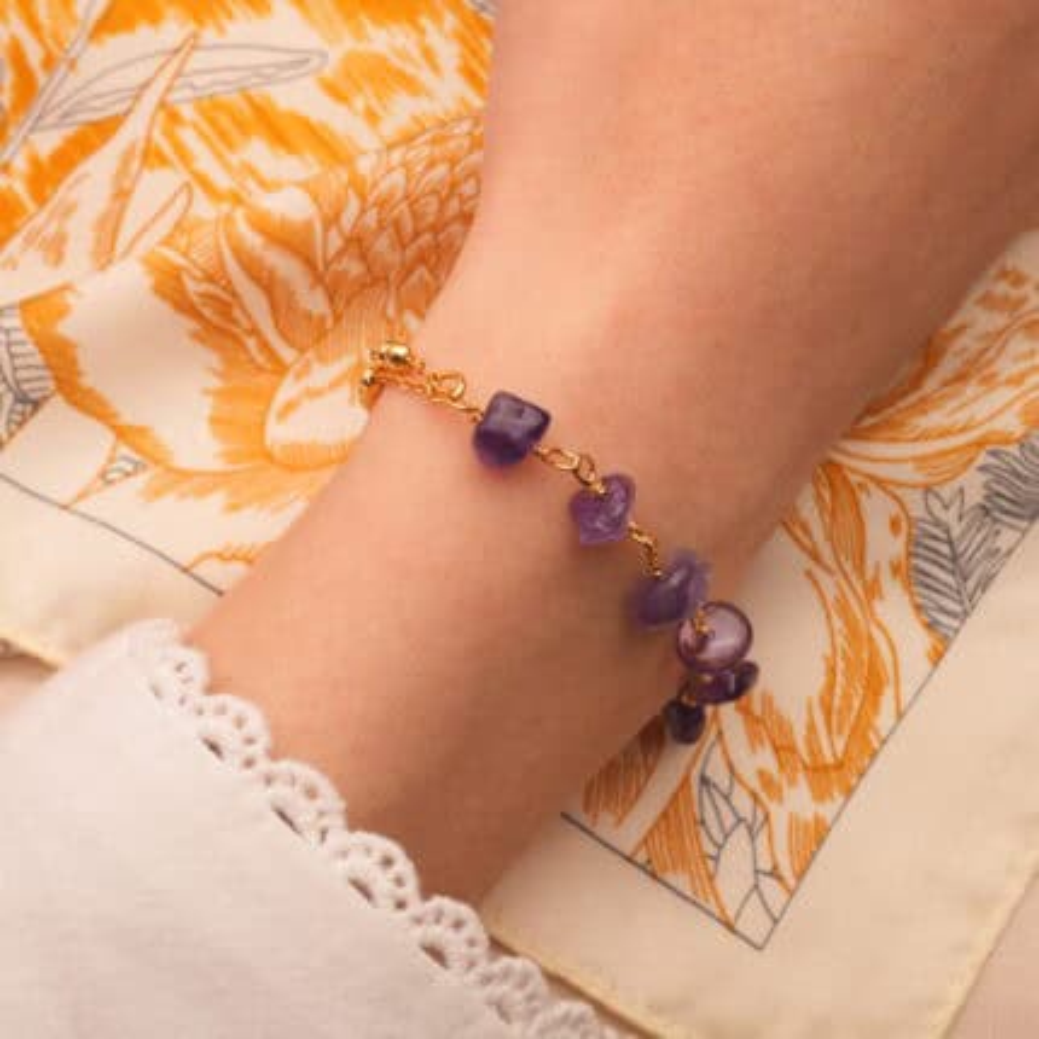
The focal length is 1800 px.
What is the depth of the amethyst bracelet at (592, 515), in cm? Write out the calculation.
Edge pixels: (394, 342), (715, 708)
True size ≈ 6.4 cm
Apparent size = sqrt((715 - 394)^2 + (708 - 342)^2) = 487 px
Distance = focal length * true size / apparent size = 1800 * 6.4 / 487 = 23.7 cm
